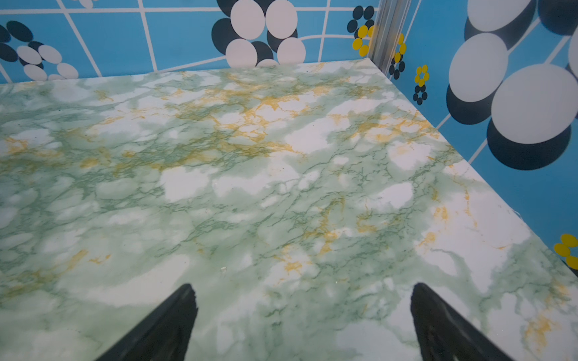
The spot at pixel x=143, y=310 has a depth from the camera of 158 millimetres.
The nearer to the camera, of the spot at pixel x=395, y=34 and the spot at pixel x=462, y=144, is the spot at pixel x=462, y=144.
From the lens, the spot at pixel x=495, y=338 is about 150 millimetres away.
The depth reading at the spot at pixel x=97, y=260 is 178 millimetres.
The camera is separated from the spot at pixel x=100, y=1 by 310 millimetres.
